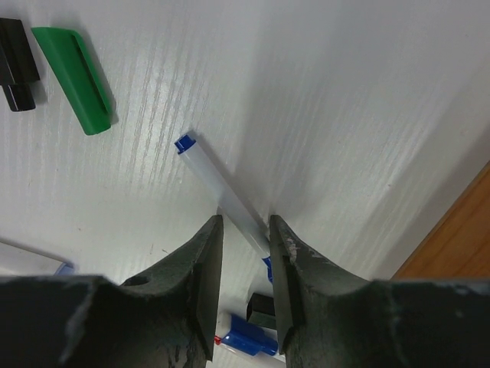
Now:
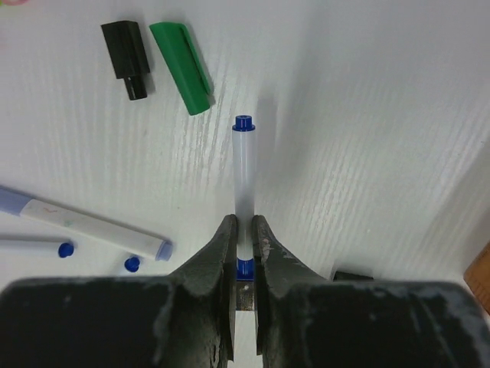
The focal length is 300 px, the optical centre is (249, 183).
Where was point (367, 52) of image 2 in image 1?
[280, 86]
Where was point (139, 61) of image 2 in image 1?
[22, 68]
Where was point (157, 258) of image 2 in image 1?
hidden
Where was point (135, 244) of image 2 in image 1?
[26, 268]
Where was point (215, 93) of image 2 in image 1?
[118, 111]
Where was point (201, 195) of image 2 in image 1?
[105, 217]
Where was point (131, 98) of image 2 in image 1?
[13, 109]
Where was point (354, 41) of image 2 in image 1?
[267, 73]
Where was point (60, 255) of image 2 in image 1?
out of view
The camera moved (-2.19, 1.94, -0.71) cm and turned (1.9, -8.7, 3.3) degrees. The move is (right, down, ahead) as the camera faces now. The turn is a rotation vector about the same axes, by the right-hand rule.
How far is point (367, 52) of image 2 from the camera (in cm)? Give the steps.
In image 1: (280, 86)
Lens distortion: small
With the camera's turn undone = (280, 86) rotated by (-1.9, 8.7, -3.3) degrees = (321, 92)
Disparity in x = 321 - 367 = -46 px
Pixels from centre = 321 - 249 = 72 px
Depth = (focal length * move right - pixels from centre * move ahead) / disparity = (300 * (-2.19) - 72 * (-0.71)) / (-46) = (-657 - (-51.12)) / (-46) = -605.88 / (-46) = 13.2 cm
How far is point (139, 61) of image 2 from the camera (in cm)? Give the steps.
In image 1: (22, 68)
Lens distortion: small
With the camera's turn undone = (22, 68) rotated by (-1.9, 8.7, -3.3) degrees = (83, 100)
Disparity in x = 83 - 139 = -56 px
Pixels from centre = 83 - 249 = -166 px
Depth = (focal length * move right - pixels from centre * move ahead) / disparity = (300 * (-2.19) - (-166) * (-0.71)) / (-56) = (-657 - 117.86) / (-56) = -774.86 / (-56) = 13.8 cm
